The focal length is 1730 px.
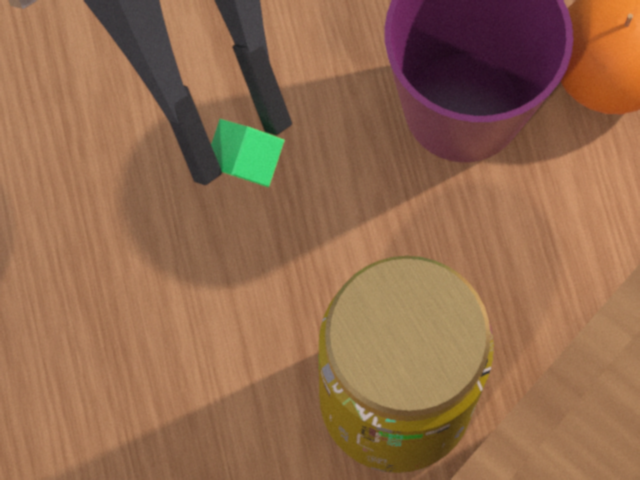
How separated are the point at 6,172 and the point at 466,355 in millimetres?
283

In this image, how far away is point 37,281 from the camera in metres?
0.854

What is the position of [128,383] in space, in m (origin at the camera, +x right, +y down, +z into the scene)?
(-0.093, 0.070, 0.839)

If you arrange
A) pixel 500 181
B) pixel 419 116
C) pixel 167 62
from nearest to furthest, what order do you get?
pixel 167 62 → pixel 419 116 → pixel 500 181

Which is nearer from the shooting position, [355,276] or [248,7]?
[248,7]

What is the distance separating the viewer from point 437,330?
71.3 centimetres

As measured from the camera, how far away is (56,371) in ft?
2.758

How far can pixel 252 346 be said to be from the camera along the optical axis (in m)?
0.844

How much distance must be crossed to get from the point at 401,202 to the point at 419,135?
0.116 feet

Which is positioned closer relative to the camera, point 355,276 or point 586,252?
point 355,276

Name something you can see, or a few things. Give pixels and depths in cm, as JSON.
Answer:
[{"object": "cup", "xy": [475, 69], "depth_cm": 88.2}, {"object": "jar", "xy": [402, 363], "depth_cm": 70.9}]

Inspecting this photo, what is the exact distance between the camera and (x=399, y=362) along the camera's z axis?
27.91 inches

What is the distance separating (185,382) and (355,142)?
0.149 metres

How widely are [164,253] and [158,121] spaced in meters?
0.070

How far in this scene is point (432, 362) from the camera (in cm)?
70.9

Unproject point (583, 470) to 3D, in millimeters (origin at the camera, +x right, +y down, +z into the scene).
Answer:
(66, 58, 432)

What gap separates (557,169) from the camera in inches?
34.27

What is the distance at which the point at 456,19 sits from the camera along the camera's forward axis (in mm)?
855
